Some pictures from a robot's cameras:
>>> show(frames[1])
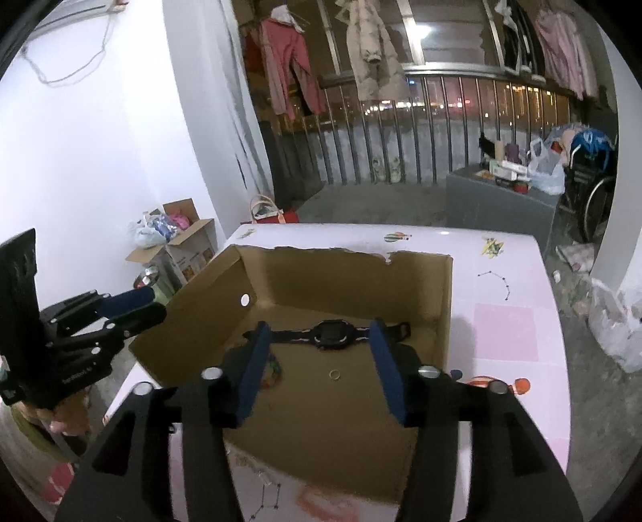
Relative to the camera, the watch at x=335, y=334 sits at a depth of 11.9 inches.
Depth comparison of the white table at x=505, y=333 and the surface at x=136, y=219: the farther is the surface at x=136, y=219.
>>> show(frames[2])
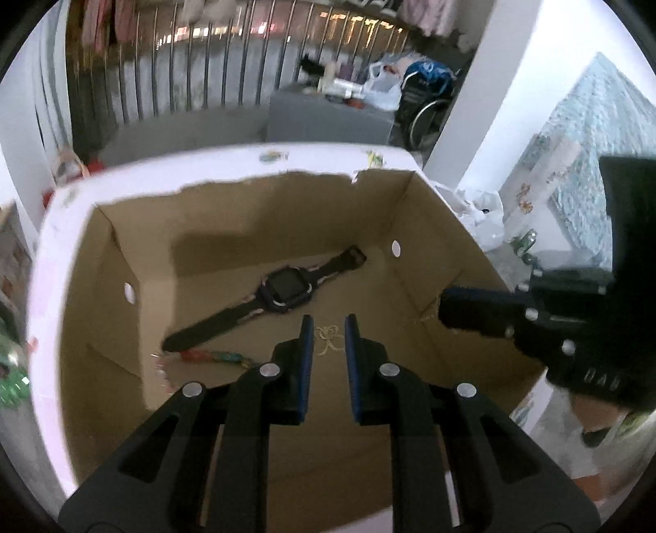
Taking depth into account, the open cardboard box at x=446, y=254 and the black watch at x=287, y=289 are 6.0 inches apart.
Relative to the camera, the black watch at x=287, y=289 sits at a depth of 9.3 inches.
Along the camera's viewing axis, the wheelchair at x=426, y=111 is 53.1 inches out.
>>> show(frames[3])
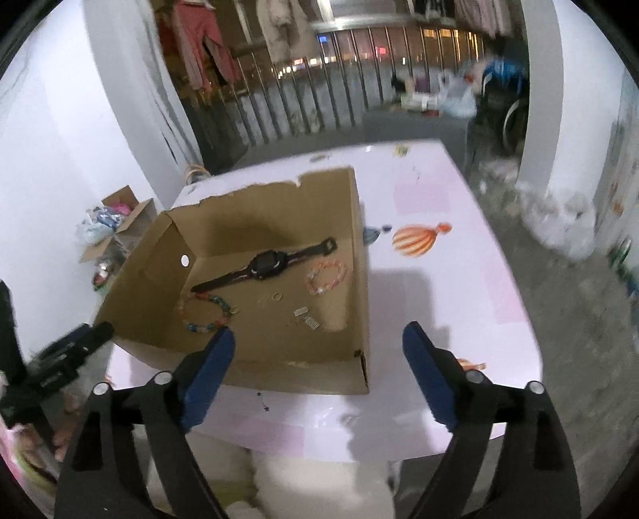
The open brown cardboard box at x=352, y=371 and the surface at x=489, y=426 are 3.9 inches apart.
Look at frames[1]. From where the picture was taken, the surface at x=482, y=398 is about 2.4 inches away.
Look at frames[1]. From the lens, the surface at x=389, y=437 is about 7.6 inches away.
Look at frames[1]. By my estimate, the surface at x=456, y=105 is 57.6 inches from the camera.
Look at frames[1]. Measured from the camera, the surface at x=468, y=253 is 15.2 inches away.
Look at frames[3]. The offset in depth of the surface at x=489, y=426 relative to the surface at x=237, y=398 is -7.2 inches.
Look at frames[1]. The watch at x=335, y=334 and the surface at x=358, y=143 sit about 86.7 inches from each other.
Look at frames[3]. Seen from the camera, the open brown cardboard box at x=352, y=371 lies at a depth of 5.4 inches.
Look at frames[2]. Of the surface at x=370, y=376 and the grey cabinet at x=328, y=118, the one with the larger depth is the grey cabinet at x=328, y=118.
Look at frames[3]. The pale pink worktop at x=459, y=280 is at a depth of 10.1 inches.
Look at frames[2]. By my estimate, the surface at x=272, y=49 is 56.8 inches from the camera.
